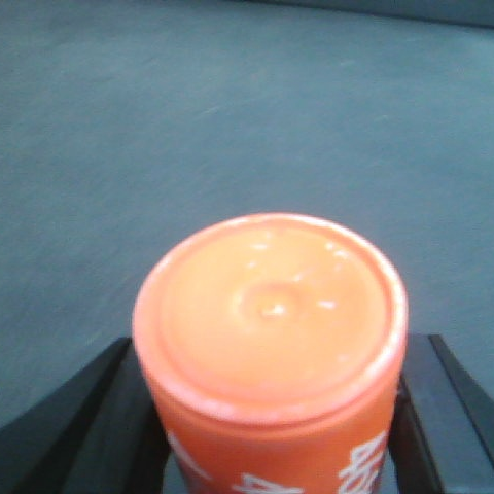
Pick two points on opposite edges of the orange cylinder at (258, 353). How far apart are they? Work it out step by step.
Real size: about 4.3 cm
Endpoints: (137, 353), (403, 353)
Size in pixels = 403 - 137 = 266 px
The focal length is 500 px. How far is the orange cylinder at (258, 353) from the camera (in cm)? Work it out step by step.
Distance = focal length * real size / size in pixels = 500 * 4.3 / 266 = 8.1 cm
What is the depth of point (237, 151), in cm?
40.8
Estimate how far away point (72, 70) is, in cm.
47.8
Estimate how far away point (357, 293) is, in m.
0.091
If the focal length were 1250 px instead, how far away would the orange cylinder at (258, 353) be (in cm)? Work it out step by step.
Distance = focal length * real size / size in pixels = 1250 * 4.3 / 266 = 20.2 cm
